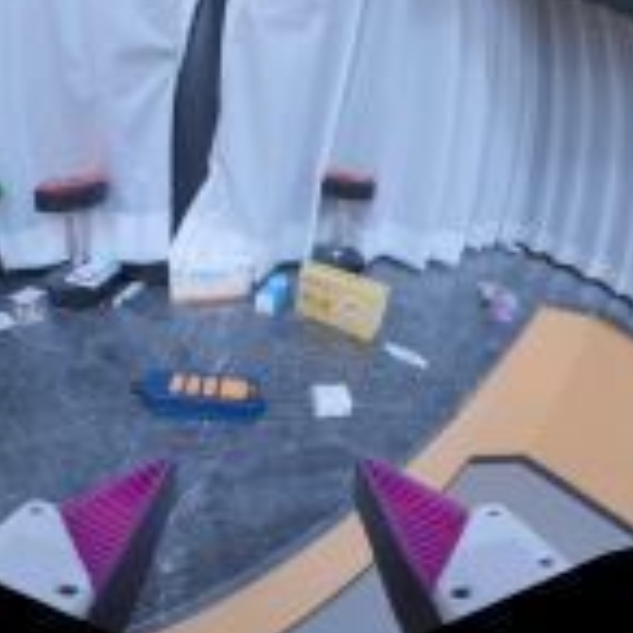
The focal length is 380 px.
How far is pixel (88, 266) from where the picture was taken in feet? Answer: 2.3 ft.
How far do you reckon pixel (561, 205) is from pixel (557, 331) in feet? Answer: 2.4 ft.
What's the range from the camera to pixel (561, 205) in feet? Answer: 5.1 ft.
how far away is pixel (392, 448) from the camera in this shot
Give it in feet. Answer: 1.6 ft.
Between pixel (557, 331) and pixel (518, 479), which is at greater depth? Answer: Pixel (518, 479).
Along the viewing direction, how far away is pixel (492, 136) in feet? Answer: 4.0 ft.
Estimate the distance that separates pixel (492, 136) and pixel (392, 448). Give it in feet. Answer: 4.1 ft.
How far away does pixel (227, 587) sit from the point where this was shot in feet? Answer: 1.0 ft.
